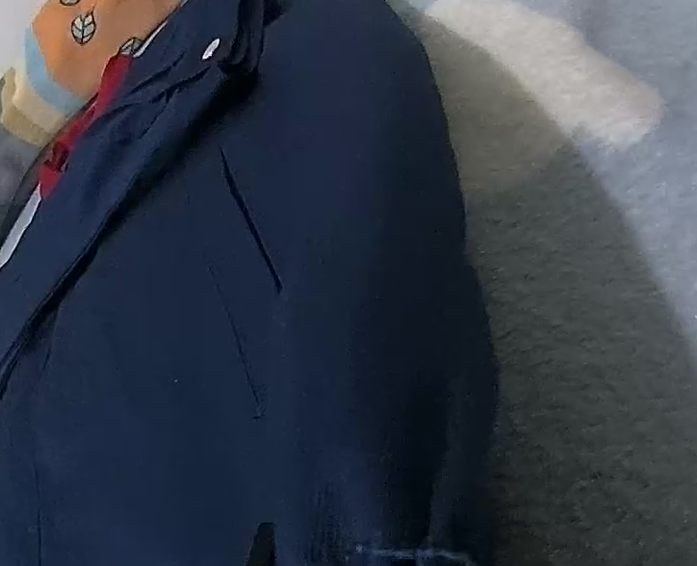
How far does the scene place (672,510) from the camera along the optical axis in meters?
0.088

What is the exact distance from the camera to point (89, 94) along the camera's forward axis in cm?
65.4

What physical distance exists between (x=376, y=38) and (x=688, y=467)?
17.1 cm

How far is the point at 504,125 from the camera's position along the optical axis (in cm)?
16.2

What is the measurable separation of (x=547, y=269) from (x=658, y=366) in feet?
0.120

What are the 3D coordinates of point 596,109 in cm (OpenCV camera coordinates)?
(6.6, -4.9, 14.4)

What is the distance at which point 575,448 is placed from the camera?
10.6cm

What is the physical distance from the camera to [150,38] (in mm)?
625

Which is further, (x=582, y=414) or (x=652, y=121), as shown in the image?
(x=652, y=121)

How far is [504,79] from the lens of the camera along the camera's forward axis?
0.563ft

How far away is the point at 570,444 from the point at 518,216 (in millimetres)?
60

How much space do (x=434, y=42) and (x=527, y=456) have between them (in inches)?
6.18

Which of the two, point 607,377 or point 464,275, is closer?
point 607,377

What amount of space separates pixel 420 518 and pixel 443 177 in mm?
88

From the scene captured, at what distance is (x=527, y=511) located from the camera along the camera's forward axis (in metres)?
0.106

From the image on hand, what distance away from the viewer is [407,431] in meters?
0.110

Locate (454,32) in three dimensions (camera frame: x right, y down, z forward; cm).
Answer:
(3.8, -9.4, 20.0)

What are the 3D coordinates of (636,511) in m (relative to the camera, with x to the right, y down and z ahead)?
(0.054, 0.040, 0.092)

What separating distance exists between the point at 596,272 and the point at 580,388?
0.090 ft

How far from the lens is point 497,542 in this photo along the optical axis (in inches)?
4.20
